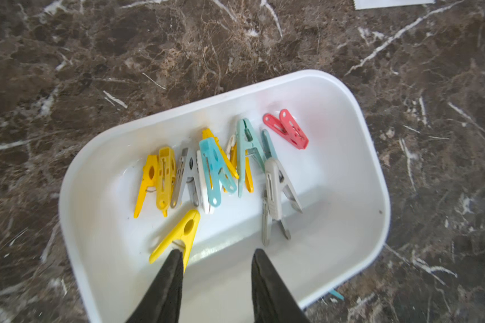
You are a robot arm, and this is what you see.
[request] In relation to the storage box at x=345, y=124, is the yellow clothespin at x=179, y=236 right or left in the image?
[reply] left
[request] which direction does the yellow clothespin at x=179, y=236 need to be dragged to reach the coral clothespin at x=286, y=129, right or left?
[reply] right
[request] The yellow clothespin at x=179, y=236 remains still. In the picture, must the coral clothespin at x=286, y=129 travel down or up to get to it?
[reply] down
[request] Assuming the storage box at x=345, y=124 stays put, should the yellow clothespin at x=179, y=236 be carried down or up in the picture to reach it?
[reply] up
